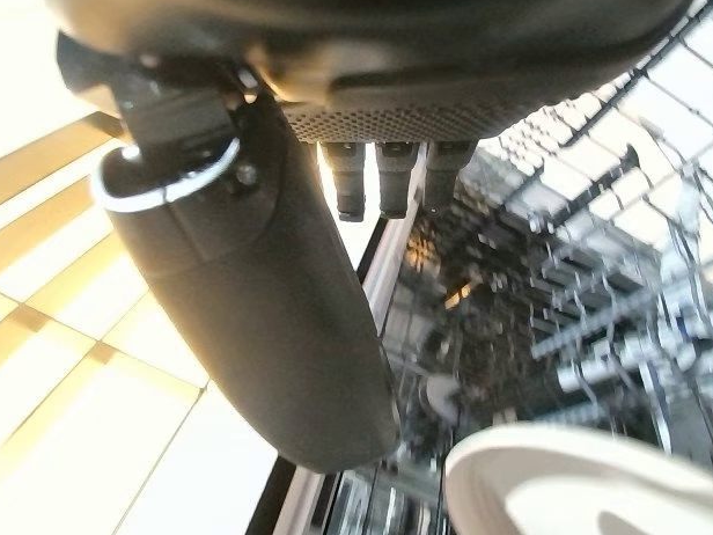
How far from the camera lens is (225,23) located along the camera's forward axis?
0.139 ft

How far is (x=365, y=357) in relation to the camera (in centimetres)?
7.6

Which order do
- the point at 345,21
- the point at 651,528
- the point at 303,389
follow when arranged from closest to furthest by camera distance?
the point at 345,21 < the point at 303,389 < the point at 651,528

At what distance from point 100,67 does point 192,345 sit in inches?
1.74

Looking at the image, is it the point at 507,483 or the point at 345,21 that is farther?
the point at 507,483

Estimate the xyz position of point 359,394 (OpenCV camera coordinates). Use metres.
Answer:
(0.001, 0.028, 0.077)

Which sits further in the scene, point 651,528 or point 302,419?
point 651,528

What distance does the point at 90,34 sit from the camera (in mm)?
43

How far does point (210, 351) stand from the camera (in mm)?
64

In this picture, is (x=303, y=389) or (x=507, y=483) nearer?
(x=303, y=389)

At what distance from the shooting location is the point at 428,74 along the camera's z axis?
0.051 m

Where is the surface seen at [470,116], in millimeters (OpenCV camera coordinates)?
(22, -29, 69)

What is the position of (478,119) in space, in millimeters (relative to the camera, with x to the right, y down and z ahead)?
(25, -30, 71)

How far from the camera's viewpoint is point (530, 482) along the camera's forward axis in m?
0.191

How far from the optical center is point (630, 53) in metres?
0.050

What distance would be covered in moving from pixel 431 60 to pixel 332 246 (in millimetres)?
33

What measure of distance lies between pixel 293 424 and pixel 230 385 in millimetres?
17

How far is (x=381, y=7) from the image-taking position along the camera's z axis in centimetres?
4.2

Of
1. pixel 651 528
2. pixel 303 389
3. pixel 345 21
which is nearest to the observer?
pixel 345 21

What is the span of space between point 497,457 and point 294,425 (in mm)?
157

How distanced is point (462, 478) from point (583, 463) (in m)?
0.067

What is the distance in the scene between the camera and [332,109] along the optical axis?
6.4 cm
